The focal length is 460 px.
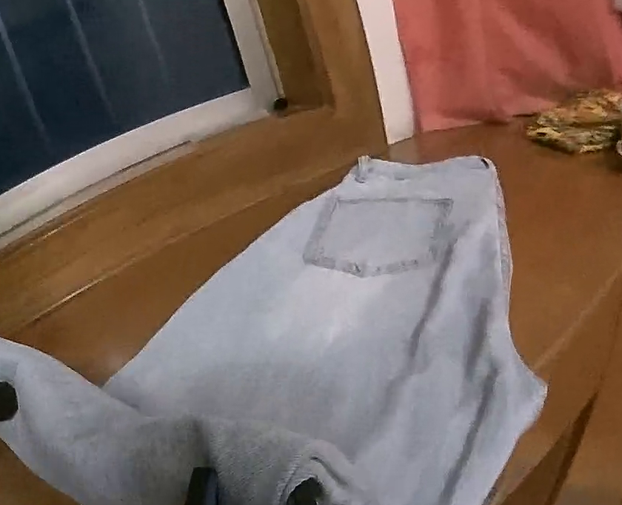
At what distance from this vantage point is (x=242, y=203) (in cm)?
59.7

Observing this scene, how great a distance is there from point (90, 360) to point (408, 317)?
0.27 meters

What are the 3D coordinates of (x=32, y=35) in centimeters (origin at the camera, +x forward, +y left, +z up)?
(46.2, 33.3, 30.5)

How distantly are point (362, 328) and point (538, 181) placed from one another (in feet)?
1.26

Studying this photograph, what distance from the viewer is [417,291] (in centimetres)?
32.5

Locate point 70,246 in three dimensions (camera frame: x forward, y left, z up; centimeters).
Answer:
(45.5, 26.2, 1.6)

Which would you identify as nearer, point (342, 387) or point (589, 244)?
point (342, 387)

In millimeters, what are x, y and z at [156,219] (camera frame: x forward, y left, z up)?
(524, 182, 44)

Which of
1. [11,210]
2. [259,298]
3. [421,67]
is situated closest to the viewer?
[259,298]

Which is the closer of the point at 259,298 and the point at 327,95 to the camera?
the point at 259,298

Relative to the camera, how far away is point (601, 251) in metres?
0.38

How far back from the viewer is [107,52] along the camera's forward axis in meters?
0.53

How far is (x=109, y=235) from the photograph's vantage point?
48.6 cm

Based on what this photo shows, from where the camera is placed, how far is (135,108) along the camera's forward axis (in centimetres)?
57.7

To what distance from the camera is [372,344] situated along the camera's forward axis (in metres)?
0.29

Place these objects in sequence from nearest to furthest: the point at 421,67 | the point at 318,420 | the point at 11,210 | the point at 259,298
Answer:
the point at 318,420 < the point at 259,298 < the point at 11,210 < the point at 421,67

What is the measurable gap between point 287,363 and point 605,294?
0.28 meters

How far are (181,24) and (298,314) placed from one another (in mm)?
482

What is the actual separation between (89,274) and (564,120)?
2.407 ft

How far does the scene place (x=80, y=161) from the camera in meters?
0.54

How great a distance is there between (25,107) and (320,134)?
40.3 centimetres

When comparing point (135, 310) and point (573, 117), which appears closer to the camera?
point (135, 310)

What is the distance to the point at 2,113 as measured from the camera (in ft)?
1.54
